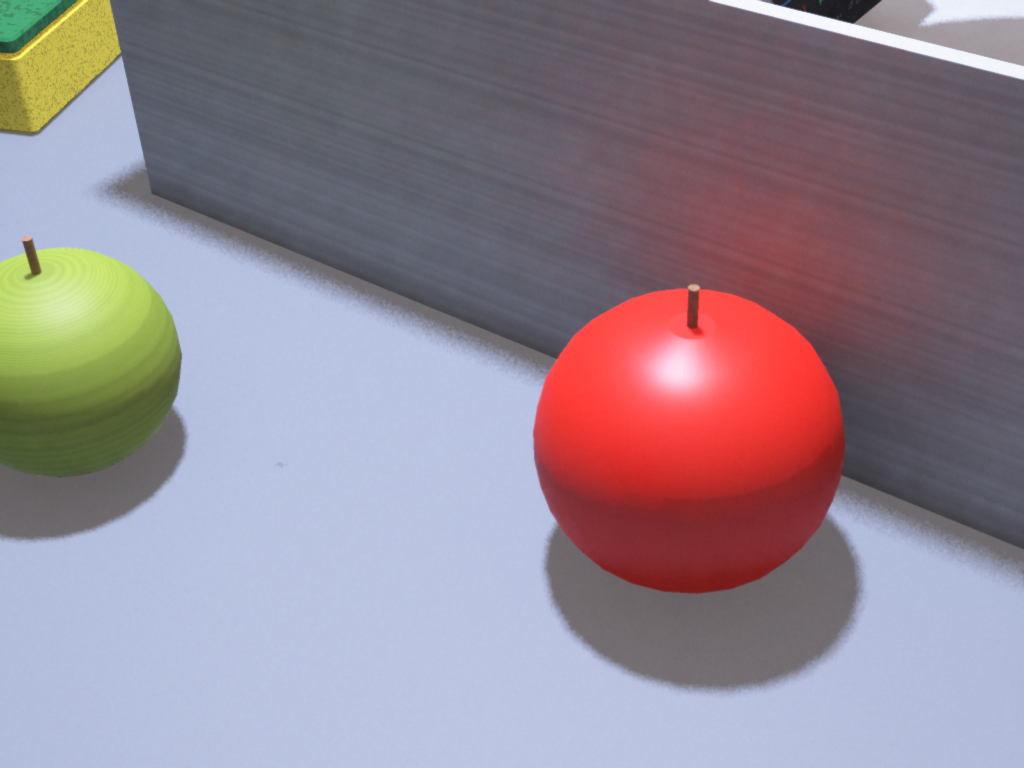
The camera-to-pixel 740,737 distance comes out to thirty-two centimetres.
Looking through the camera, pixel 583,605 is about thirty-six centimetres away.
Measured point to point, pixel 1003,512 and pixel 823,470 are six centimetres apart.
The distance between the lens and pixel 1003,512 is thirty-six centimetres.
